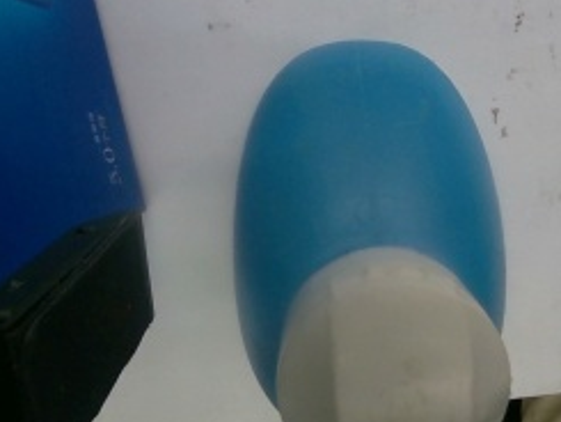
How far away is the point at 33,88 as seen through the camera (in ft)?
0.615

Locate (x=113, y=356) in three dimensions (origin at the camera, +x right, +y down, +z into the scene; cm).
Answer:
(-2.8, 2.5, 8.8)

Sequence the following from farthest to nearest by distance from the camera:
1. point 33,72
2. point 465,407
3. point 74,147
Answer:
point 74,147, point 33,72, point 465,407

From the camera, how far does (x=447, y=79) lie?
9.77 inches

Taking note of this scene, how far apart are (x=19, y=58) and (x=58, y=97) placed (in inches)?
0.96

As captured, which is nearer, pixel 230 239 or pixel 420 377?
pixel 420 377

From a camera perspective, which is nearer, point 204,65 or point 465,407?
point 465,407

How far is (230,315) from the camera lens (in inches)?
11.39

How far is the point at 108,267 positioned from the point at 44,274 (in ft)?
0.037

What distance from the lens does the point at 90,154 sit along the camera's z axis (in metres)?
0.223

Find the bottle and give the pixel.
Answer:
(365,175)

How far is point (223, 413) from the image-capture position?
307mm

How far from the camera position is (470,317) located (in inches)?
2.72

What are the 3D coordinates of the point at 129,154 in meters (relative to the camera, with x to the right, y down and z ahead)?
(-0.078, -0.029, 0.264)

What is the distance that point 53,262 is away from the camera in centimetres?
8.1

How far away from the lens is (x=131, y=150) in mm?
267

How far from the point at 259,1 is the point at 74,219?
0.137 metres

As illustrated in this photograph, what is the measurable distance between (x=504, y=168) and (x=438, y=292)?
214 mm
